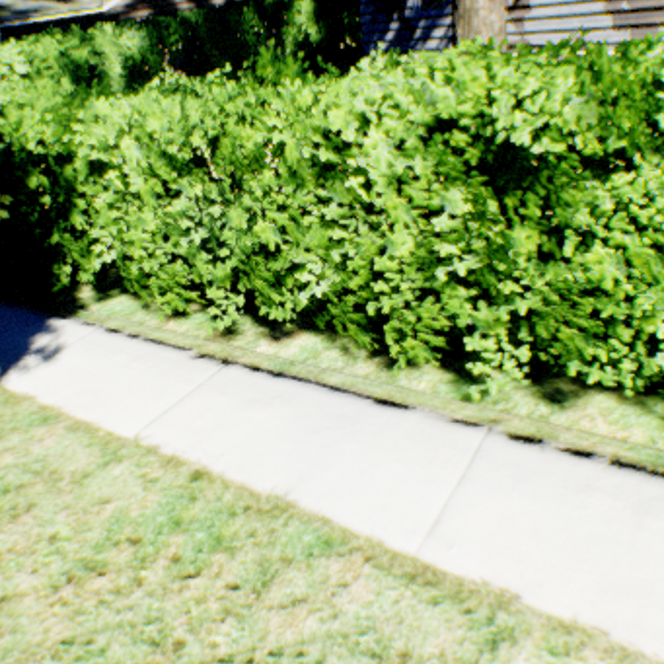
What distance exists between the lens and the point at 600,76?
140 inches

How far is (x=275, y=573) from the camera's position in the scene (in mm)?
3351

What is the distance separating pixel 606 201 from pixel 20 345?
5.34 meters

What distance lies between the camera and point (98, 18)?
2111 cm

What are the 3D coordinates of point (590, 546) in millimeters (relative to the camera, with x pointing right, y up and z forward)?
(1273, -1069, 3385)

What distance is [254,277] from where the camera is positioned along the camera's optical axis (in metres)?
5.26

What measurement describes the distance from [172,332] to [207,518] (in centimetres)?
266

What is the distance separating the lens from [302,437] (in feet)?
14.2

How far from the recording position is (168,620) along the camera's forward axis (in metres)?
3.14

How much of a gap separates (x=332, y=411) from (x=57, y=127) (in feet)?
13.8

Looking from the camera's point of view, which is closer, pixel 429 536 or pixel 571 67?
pixel 429 536

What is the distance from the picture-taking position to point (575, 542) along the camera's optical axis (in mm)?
3412

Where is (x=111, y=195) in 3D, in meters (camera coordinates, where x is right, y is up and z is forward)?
(-2.20, 1.36, 5.91)

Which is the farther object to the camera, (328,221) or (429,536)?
(328,221)

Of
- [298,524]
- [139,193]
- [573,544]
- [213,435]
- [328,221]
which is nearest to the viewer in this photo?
[573,544]

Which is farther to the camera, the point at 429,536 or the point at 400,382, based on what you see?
the point at 400,382

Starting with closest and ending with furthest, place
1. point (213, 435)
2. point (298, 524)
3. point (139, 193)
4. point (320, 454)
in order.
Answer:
1. point (298, 524)
2. point (320, 454)
3. point (213, 435)
4. point (139, 193)

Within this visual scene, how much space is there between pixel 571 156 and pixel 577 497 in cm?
189

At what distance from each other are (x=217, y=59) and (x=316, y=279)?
15462mm

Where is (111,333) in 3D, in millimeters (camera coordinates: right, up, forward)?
(-2233, -15, 6045)

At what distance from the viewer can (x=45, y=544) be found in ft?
12.0

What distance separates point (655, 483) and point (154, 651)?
2805 mm

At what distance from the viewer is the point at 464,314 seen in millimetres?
4433
